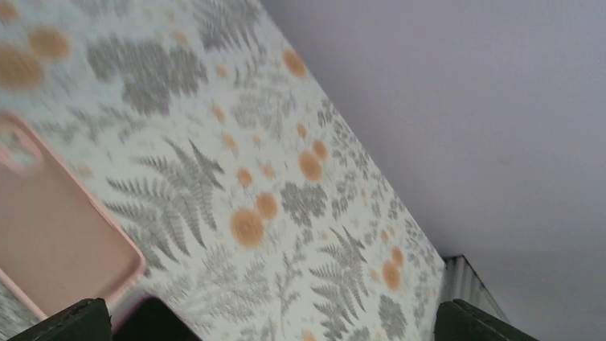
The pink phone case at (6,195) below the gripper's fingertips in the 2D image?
no
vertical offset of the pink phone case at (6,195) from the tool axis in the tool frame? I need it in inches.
down by 1.2
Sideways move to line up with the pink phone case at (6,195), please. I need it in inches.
left by 7.1
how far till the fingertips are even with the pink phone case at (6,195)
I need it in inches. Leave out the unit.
5.4
